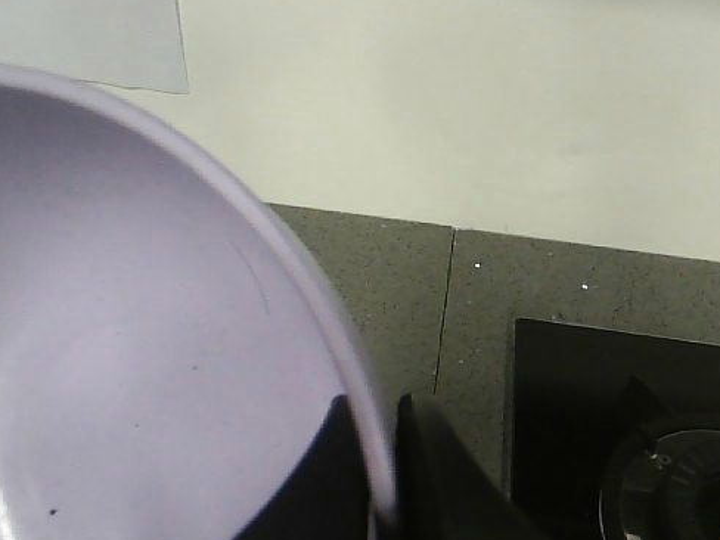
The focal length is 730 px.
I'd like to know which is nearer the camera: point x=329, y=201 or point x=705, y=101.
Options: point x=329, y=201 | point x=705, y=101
point x=705, y=101
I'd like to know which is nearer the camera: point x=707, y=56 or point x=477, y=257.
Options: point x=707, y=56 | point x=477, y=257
point x=707, y=56
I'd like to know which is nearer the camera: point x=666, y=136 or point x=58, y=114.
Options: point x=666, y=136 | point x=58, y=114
point x=58, y=114
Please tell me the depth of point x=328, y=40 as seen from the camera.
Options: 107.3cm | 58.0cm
58.0cm
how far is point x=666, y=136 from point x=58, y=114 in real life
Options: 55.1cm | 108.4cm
55.1cm
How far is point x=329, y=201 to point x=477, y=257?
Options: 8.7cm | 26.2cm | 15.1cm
15.1cm
